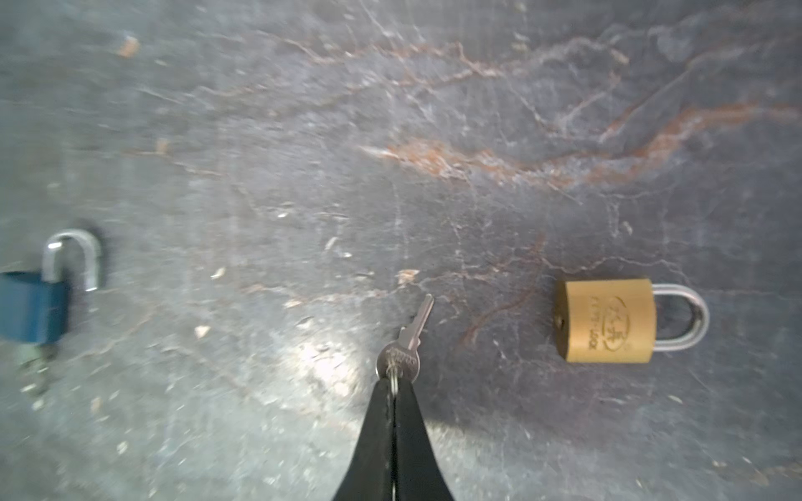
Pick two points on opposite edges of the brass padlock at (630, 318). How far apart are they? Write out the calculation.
Actual span ≈ 2.4 cm
Endpoints: (630, 279), (632, 362)
Span in pixels = √((632 - 630)² + (362 - 279)²) = 83 px
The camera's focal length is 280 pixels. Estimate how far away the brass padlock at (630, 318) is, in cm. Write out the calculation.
Distance = focal length · actual span / span in pixels = 280 · 2.4 / 83 = 8.1 cm
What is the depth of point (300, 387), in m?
0.11
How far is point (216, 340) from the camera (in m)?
0.12
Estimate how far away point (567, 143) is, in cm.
9.3
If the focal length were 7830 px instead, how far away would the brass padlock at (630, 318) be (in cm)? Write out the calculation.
Distance = focal length · actual span / span in pixels = 7830 · 2.4 / 83 = 226.4 cm
